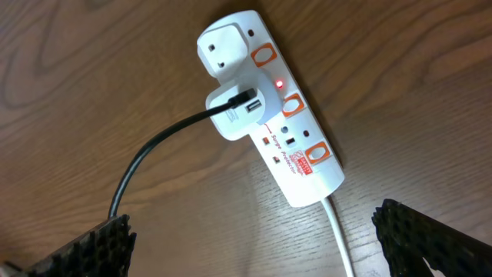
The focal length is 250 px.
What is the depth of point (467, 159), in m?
0.23
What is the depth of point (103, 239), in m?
0.08
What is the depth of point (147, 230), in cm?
38.3
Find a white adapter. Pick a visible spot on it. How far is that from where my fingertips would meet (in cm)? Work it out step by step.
Where the fingertips would meet: pixel (243, 229), depth ≈ 9.5 cm
White adapter: pixel (241, 58), depth ≈ 23.6 cm
Forward = object depth - fingertip depth = 23.6 - 9.5 = 14.1 cm
Right of the fingertips ≈ -0.2 cm
Down from the fingertips ≈ -10.9 cm
Total distance = √(forward² + right² + down²) = √(14.1² + (-0.2)² + (-10.9)²) = 17.8 cm
